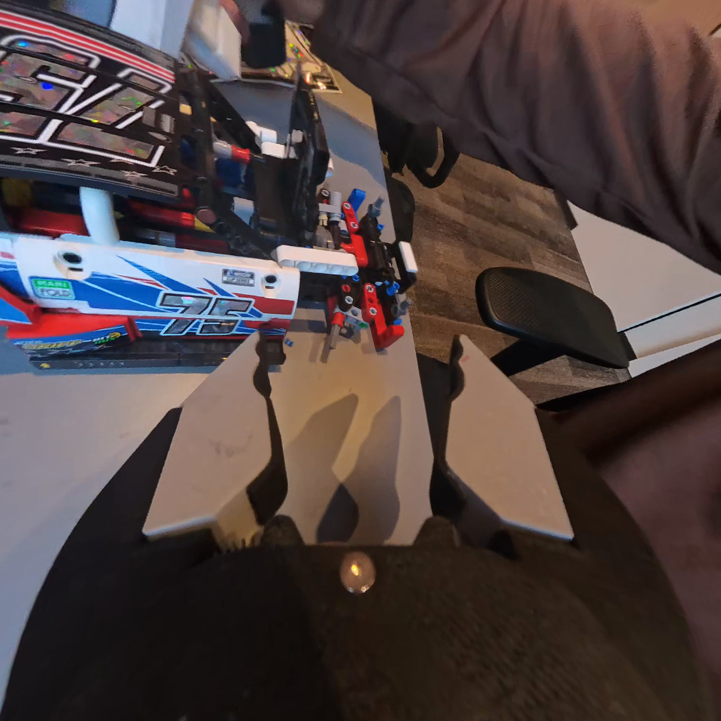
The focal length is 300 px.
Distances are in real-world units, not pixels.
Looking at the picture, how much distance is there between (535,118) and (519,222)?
218.8 cm

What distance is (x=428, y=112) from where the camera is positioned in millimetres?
249

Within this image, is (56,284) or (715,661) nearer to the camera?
(56,284)

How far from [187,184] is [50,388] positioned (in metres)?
0.098

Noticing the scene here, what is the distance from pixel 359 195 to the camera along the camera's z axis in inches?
8.00

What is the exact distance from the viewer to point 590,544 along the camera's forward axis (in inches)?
2.25

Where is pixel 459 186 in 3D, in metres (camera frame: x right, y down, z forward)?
(0.597, -1.051, 1.831)

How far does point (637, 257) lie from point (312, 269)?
2.677 meters

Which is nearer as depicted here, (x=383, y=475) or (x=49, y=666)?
(x=49, y=666)

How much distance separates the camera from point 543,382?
151.6 centimetres

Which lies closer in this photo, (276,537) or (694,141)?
(276,537)

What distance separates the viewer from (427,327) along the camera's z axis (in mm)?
1250

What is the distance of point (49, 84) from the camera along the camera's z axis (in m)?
0.092

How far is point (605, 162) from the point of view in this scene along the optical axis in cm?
22.7

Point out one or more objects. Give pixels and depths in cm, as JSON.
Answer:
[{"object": "black panel", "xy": [306, 156], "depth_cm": 12.7}, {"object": "black chair armrest", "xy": [546, 312], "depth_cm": 31.7}, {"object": "lego race car", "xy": [156, 281], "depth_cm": 11.3}]

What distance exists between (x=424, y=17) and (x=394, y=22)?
20 millimetres

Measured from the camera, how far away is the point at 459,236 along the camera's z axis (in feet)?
5.349

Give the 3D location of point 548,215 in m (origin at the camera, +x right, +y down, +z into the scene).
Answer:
(1.448, -1.118, 2.336)
